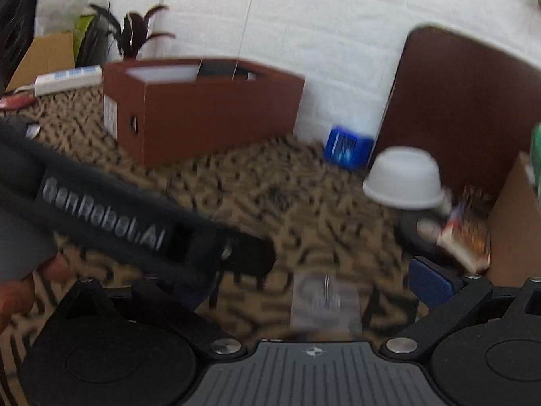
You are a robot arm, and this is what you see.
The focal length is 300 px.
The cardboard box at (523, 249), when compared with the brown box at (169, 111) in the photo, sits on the right.
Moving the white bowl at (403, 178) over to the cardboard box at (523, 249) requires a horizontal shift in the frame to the right.
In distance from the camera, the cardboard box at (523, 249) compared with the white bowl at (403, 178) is closer.
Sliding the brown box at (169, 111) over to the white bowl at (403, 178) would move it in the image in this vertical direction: down.
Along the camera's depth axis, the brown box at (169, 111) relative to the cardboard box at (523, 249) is farther.
